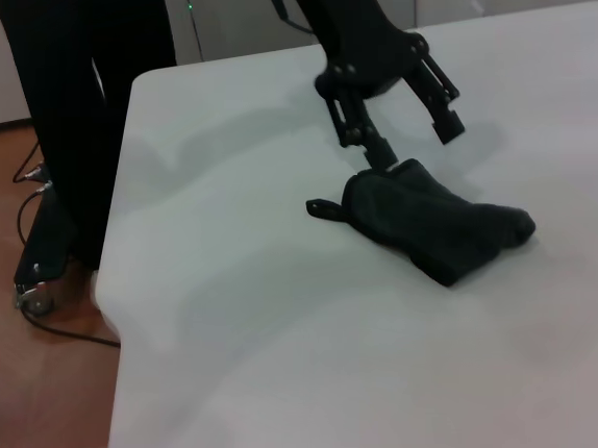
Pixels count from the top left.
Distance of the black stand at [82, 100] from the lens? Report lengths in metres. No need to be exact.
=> 1.29 metres.
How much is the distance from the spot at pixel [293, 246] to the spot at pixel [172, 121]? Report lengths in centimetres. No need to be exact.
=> 23 centimetres.
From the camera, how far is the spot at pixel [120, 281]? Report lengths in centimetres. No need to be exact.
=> 46 centimetres.
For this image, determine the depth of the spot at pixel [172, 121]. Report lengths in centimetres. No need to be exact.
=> 63 centimetres.
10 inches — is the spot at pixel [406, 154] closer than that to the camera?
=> No.
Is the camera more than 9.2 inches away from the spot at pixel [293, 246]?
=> Yes.
